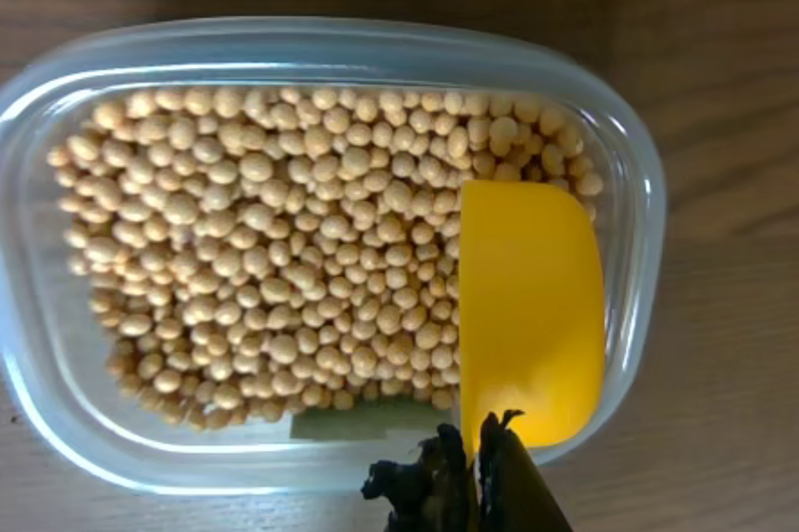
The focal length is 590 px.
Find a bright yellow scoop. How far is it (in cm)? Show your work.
Position in the image: (529, 310)
Edge pixels: (458, 318), (602, 320)
Apparent size = sqrt((602 - 458)^2 + (320 - 318)^2) = 144 px
Physical size: about 2.9 cm
Depth = focal length * physical size / apparent size = 590 * 2.9 / 144 = 11.9 cm
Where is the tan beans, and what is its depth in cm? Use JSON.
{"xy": [279, 256], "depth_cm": 15.5}
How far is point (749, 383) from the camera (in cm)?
26.7
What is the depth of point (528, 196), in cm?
12.4
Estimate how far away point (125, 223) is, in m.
0.146
